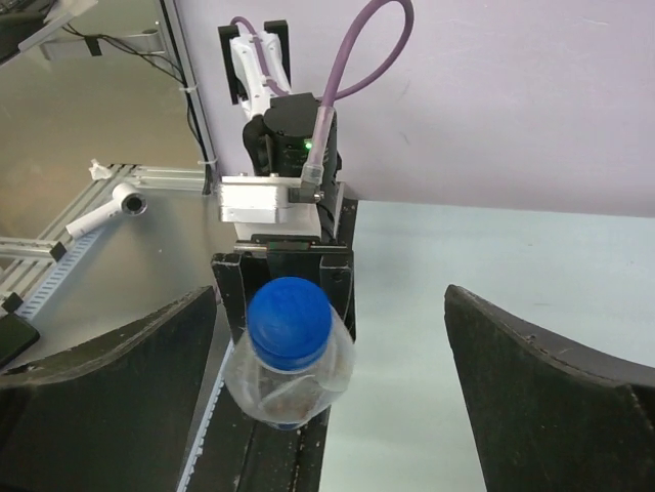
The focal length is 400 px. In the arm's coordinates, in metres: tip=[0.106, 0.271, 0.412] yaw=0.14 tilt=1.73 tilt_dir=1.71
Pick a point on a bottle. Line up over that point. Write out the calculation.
Bottle: pixel (290, 364)
Going straight down, the gripper lands at: (328, 294)
Gap right in the image ≈ -0.015 m
Gap up in the image ≈ -0.017 m
Image right, in the arm's axes = (cos(yaw), sin(yaw)) = (cos(0.14), sin(0.14)) = (0.990, 0.140)
Image up, in the arm's axes = (-sin(yaw), cos(yaw)) = (-0.140, 0.990)
Move = gap right · image right + gap up · image up = -0.015 · (0.990, 0.140) + (-0.017) · (-0.140, 0.990) = (-0.012, -0.019) m
New position = tip + move = (0.106, 0.271) + (-0.012, -0.019) = (0.094, 0.252) m
Length of the move = √((-0.012)² + (-0.019)²) = 0.022 m
Lined up already (within 0.02 m)? 0.022 ≥ 0.02, so no
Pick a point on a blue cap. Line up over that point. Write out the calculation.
Blue cap: pixel (290, 312)
Going straight down, the gripper lands at: (328, 294)
Gap right in the image ≈ -0.014 m
Gap up in the image ≈ -0.008 m
Image right, in the arm's axes = (cos(yaw), sin(yaw)) = (cos(0.14), sin(0.14)) = (0.990, 0.140)
Image up, in the arm's axes = (-sin(yaw), cos(yaw)) = (-0.140, 0.990)
Move = gap right · image right + gap up · image up = -0.014 · (0.990, 0.140) + (-0.008) · (-0.140, 0.990) = (-0.013, -0.010) m
New position = tip + move = (0.106, 0.271) + (-0.013, -0.010) = (0.093, 0.261) m
Length of the move = √((-0.013)² + (-0.010)²) = 0.016 m
Lined up already (within 0.02 m)? 0.016 < 0.02, so yes
